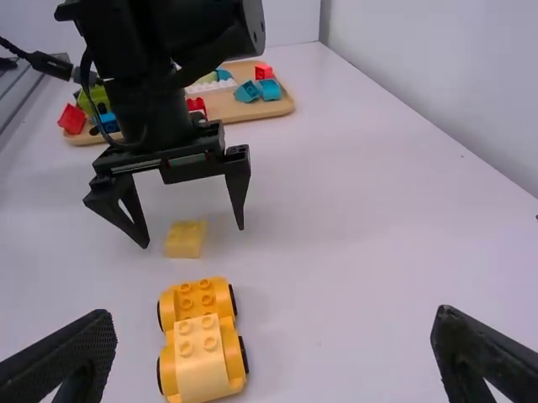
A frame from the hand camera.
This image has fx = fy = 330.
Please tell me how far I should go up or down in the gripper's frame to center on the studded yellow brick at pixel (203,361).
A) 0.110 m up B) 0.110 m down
B)

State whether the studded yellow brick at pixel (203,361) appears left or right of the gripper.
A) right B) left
B)

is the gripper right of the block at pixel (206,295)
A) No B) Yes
B)

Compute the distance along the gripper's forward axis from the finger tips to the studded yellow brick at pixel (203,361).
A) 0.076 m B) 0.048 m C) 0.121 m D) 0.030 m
A)

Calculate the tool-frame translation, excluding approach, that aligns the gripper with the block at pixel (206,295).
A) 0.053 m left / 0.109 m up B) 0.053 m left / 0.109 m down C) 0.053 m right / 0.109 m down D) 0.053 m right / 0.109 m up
B)

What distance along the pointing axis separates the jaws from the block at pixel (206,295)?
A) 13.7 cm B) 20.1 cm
A)

